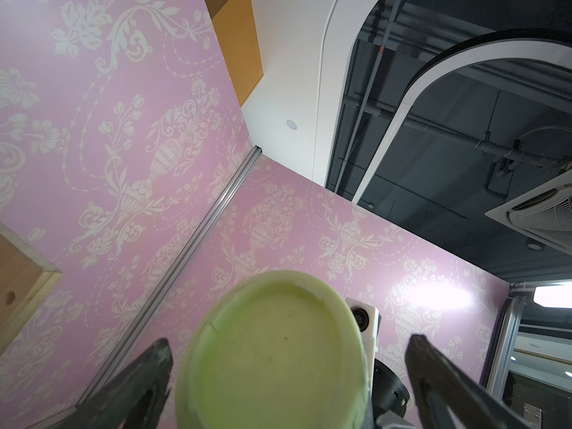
Of the point at (487, 315) and the point at (366, 36), which is a longer way from the camera?
Answer: the point at (366, 36)
Estimate the distance from the camera to the point at (542, 175). Use mm. A rough figure will do. Spell it out.
Answer: one thousand nine hundred sixty-four millimetres
How long would a straight line from the point at (199, 71) to the point at (118, 212) be in mm? A rough figure will do. Spell it out.
Answer: three hundred fifty-four millimetres
What's the range from the camera to the point at (413, 412) in mm? A rough figure will do. Spell it out.
Answer: seven hundred fifty-three millimetres
